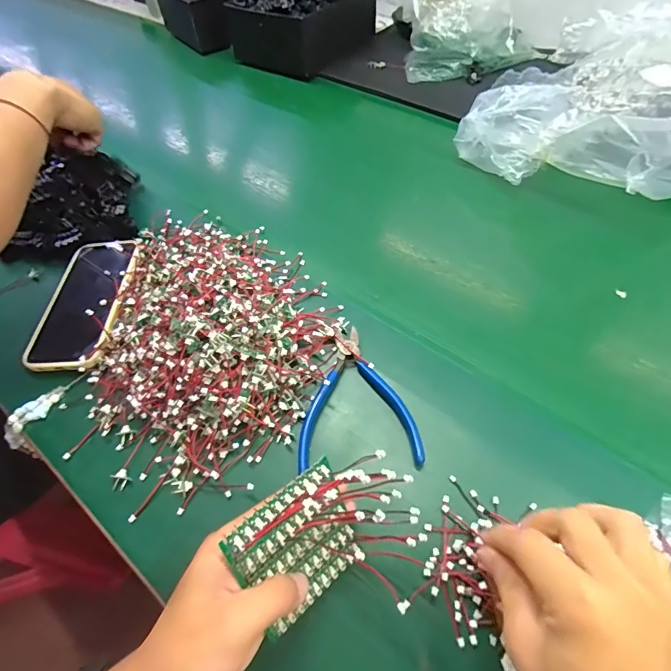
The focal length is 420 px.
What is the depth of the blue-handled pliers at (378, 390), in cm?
37.6
